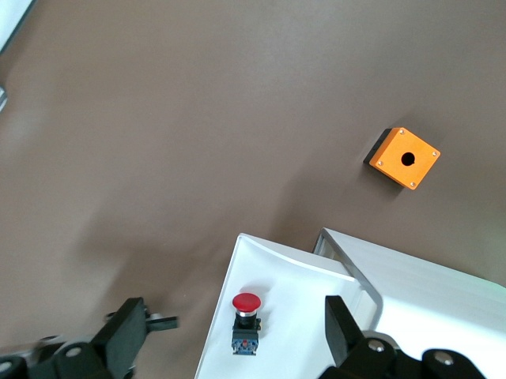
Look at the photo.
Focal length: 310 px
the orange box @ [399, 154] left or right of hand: right
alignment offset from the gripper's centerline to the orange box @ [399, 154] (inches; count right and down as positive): [10, -3]
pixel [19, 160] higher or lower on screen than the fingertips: higher
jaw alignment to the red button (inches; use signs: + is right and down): [0, 5]
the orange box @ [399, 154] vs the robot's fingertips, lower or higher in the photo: higher
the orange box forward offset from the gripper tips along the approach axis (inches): 13
